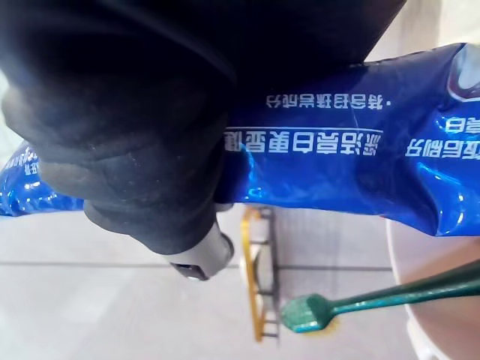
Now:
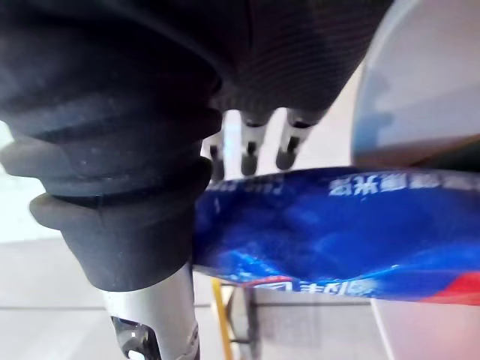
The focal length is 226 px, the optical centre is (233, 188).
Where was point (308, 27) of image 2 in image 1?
on the gripper
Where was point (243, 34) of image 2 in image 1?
on the gripper
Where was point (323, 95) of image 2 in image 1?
on the gripper
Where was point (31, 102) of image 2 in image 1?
on the gripper
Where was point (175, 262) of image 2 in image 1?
on the gripper
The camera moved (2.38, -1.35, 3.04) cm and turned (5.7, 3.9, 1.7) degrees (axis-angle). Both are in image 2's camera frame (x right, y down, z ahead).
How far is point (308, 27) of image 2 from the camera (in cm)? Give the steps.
Same point in image 1: it moves with the camera, so can't triangulate
Estimated depth ~ 5.7 cm
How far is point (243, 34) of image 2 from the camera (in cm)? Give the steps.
Same point in image 1: it moves with the camera, so can't triangulate
Estimated depth ~ 5.4 cm
